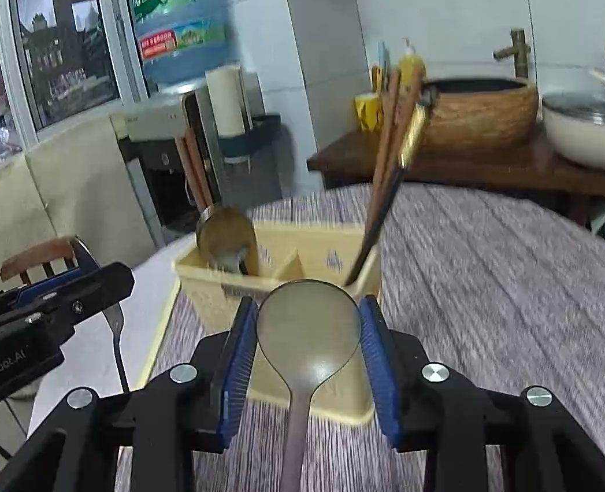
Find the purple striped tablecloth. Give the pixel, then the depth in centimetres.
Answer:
(x=509, y=304), 34 centimeters
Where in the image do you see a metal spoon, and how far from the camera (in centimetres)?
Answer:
(x=226, y=238), 27 centimeters
